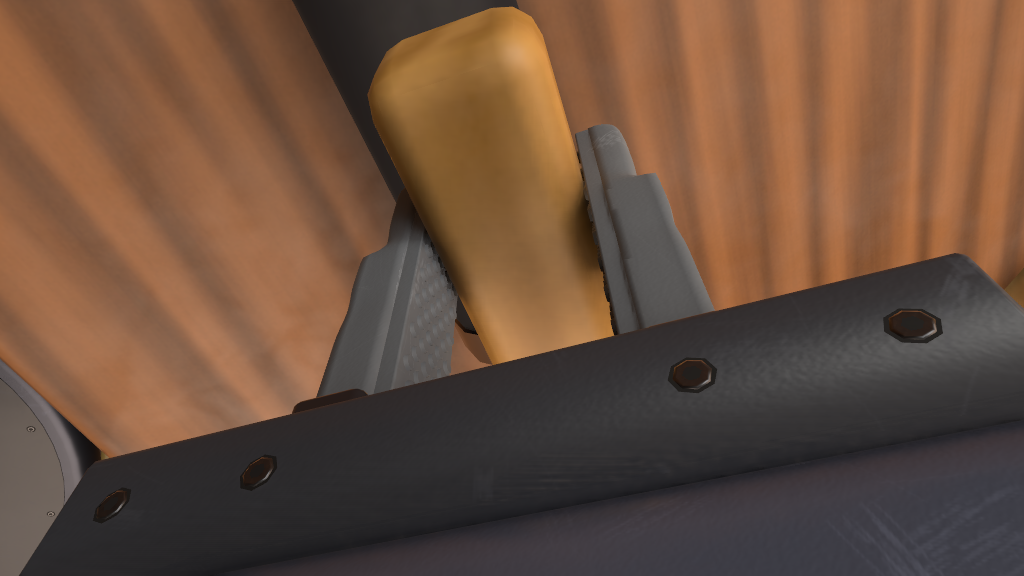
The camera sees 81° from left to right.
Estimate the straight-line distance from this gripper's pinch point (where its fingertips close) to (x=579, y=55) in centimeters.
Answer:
14.6

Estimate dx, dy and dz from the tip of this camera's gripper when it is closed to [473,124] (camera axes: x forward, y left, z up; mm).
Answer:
(-45, 8, 4)

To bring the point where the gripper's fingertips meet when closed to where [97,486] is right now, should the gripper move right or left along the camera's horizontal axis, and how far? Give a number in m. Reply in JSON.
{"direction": "left", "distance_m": 0.055}

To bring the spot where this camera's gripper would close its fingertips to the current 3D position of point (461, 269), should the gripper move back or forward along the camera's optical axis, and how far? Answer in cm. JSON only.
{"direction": "back", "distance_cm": 2.4}

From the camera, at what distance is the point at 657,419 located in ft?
0.191

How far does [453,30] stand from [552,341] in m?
0.071

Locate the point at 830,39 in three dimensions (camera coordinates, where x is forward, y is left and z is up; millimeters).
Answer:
(303, -160, 125)

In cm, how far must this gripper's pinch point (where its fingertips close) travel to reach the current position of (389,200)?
14.0

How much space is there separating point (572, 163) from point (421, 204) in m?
0.031

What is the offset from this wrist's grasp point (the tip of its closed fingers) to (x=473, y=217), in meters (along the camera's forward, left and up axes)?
(-0.033, 0.009, -0.011)

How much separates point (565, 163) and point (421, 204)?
3.0 centimetres

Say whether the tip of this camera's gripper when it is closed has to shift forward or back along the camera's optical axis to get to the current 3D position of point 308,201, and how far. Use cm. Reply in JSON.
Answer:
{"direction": "forward", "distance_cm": 11.6}

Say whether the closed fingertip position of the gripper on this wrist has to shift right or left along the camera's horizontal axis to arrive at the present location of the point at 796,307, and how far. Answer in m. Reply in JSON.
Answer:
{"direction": "right", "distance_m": 0.029}

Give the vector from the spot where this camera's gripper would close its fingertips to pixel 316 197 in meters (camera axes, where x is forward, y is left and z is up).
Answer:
(0.116, 0.089, 0.015)

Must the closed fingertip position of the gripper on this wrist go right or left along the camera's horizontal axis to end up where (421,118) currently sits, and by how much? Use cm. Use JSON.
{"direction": "left", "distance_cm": 1.7}

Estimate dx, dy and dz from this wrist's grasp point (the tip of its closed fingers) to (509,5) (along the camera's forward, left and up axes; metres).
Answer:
(0.048, 0.002, 0.069)

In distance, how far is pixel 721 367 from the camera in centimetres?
6.1

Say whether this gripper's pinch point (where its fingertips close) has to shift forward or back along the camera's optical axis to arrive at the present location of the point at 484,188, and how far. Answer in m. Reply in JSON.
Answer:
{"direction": "back", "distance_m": 0.037}

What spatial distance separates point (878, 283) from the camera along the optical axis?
0.062m

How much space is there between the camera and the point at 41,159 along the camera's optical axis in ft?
0.770
